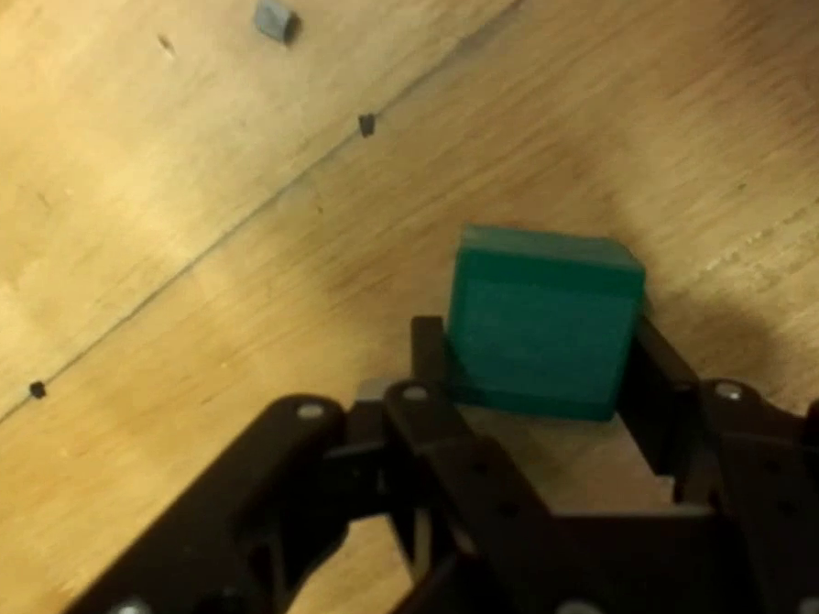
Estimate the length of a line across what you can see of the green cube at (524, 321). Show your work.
Actual span ≈ 4.1 cm
Edges: (449, 313), (633, 334)
Span in the image = sqrt((633 - 449)^2 + (334 - 313)^2) = 185 px
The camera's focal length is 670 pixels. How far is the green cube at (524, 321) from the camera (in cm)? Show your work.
Distance from the camera = focal length * actual span / span in the image = 670 * 4.1 / 185 = 14.8 cm
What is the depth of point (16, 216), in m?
0.227
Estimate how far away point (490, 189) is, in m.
0.201
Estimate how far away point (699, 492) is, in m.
0.112
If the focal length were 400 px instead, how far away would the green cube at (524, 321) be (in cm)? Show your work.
Distance from the camera = focal length * actual span / span in the image = 400 * 4.1 / 185 = 8.9 cm
